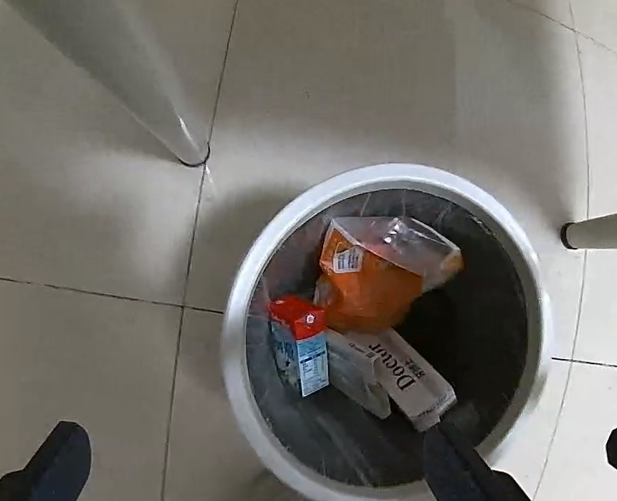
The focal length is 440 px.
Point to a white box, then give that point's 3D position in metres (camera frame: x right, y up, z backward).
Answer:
[401, 380], at (0.086, -0.115, -0.378)

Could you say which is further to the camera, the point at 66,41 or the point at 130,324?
the point at 130,324

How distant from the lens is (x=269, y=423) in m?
0.297

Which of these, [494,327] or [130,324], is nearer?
[494,327]

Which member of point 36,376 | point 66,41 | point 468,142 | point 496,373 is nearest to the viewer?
point 66,41

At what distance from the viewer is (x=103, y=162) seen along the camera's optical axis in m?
0.529

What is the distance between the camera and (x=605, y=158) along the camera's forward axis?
63.2cm

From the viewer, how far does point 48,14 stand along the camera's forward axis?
6.00 inches

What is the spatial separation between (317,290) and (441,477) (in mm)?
313

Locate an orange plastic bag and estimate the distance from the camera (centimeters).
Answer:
(375, 273), 36.4 centimeters

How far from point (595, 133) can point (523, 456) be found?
549 millimetres

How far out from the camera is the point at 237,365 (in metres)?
0.283

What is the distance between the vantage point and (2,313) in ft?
1.616

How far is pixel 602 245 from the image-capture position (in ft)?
1.720

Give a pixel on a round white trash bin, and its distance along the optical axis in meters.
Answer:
(242, 273), 0.288 meters

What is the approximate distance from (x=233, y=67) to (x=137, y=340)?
38.9cm

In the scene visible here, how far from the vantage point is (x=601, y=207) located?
2.037 feet

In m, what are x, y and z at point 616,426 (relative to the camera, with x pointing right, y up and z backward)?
(0.570, -0.288, -0.602)

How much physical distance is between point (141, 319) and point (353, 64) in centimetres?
45.2

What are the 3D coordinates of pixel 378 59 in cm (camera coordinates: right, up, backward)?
(10.6, 27.8, -59.0)
